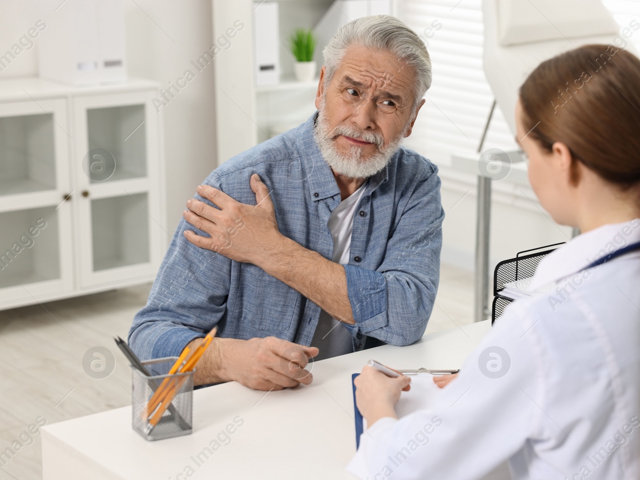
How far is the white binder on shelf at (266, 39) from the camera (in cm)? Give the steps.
Edges: (265, 2), (267, 85)
True size ≈ 24.3 cm
Size in the image = √((267 - 265)² + (85 - 2)²) = 83 px
Focal length ≈ 1850 px
Depth = focal length · true size / size in the image = 1850 · 24.3 / 83 = 541.6 cm
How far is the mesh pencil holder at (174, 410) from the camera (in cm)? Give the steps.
Edges: (162, 357), (162, 438)
True size ≈ 12.1 cm
Size in the image = 438 - 357 = 81 px
Depth = focal length · true size / size in the image = 1850 · 12.1 / 81 = 276.4 cm
